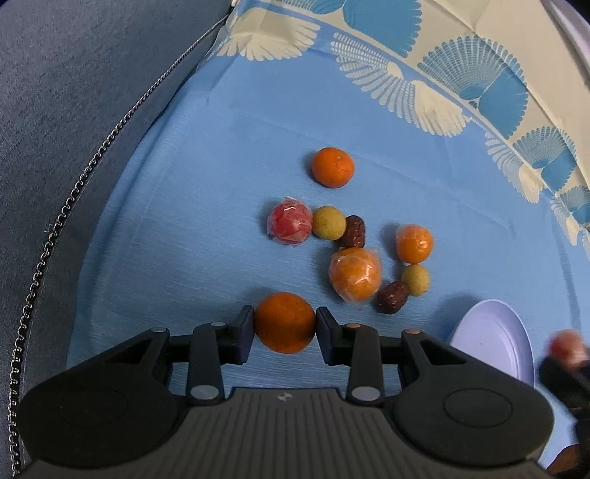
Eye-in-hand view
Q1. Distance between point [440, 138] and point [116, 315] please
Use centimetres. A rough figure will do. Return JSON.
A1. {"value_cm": 44}

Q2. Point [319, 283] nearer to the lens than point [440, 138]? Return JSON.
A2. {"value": true}

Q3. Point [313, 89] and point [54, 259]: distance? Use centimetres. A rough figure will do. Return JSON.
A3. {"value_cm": 32}

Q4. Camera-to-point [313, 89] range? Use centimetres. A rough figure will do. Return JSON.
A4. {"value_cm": 30}

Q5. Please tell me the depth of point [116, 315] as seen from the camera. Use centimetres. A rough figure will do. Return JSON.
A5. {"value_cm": 15}

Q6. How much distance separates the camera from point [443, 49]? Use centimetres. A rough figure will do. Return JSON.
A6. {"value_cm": 32}

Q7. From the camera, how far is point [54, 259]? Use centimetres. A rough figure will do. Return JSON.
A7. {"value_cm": 12}

